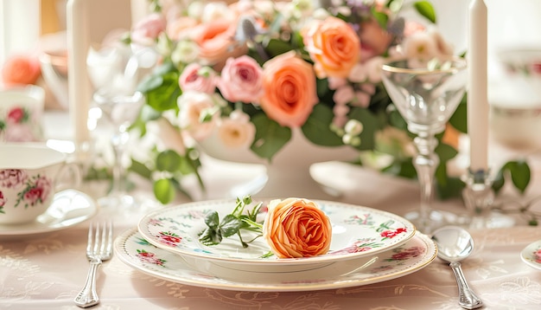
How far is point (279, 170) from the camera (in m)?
1.413
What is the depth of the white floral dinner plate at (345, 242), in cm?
114.8
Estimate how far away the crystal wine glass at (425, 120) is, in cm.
129.0
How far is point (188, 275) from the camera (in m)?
1.081
